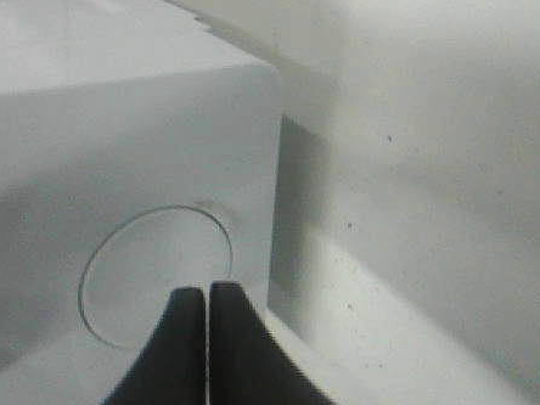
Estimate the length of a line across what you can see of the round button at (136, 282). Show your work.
Physical size ≈ 3.5 cm
Edge pixels: (84, 325), (215, 218)
Apparent size = √((215 - 84)² + (325 - 218)²) = 169 px
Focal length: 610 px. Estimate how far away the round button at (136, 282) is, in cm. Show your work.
Depth = focal length · physical size / apparent size = 610 · 3.5 / 169 = 12.6 cm
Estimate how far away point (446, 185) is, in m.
0.12
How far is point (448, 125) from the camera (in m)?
0.11
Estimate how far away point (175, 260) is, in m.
0.13
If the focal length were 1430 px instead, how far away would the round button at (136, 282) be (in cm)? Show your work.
Depth = focal length · physical size / apparent size = 1430 · 3.5 / 169 = 29.6 cm
